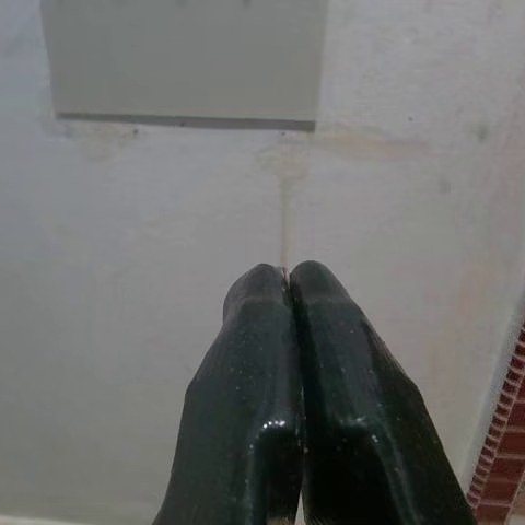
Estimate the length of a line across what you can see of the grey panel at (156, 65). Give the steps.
True span ≈ 28.0 cm
Edges: (49, 65), (321, 65)
Apparent span = 321 − 49 = 272 px
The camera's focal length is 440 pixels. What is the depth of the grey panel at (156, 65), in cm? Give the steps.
Distance = focal length × true span ÷ apparent span = 440 × 28.0 ÷ 272 = 45.3 cm
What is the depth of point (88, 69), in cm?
45.4
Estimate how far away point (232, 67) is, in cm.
43.7
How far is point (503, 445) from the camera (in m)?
0.56
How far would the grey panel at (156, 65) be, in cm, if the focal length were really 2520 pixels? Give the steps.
Distance = focal length × true span ÷ apparent span = 2520 × 28.0 ÷ 272 = 259.4 cm
